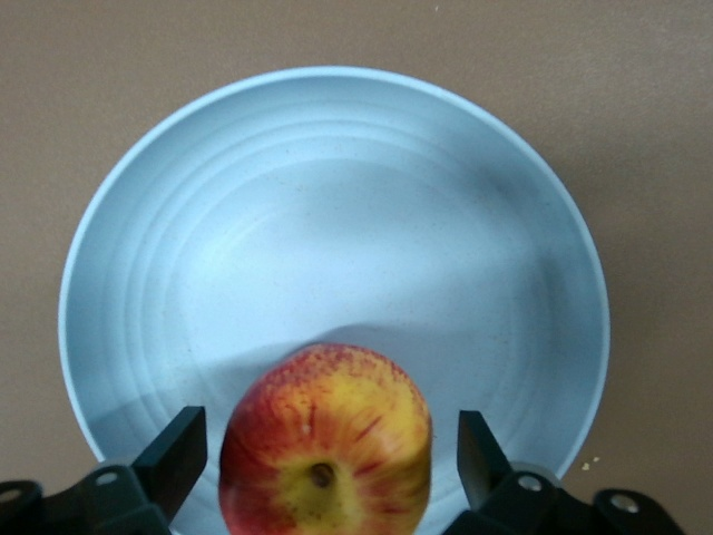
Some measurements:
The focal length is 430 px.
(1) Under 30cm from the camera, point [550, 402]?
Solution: yes
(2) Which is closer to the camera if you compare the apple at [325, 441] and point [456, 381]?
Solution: apple at [325, 441]
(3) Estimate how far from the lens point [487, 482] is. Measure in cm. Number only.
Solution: 11.6
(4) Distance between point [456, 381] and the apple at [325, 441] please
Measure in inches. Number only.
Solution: 3.0
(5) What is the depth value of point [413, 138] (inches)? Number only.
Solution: 6.1
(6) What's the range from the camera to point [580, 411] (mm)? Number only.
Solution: 162
